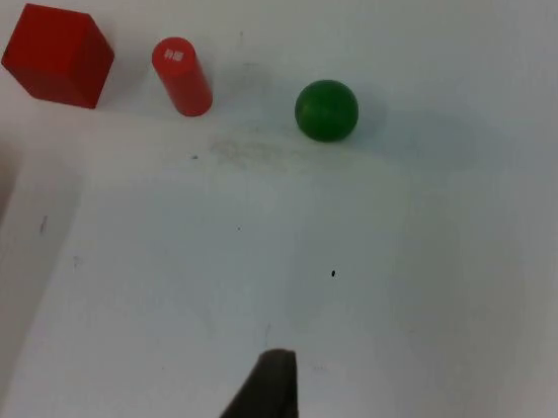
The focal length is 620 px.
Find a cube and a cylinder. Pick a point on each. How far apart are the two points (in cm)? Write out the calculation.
Cube: at (57, 55), depth ≈ 41.6 cm
Cylinder: at (183, 77), depth ≈ 40.5 cm
Difference in the image plane ≈ 8.8 cm
Depth difference = 41.6 - 40.5 = 1.1 cm
Distance = √(difference in the image plane² + depth difference²) = √(8.8² + 1.1²) = 8.9 cm
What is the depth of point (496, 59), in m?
0.47
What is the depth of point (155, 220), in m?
0.43
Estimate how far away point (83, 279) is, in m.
0.42
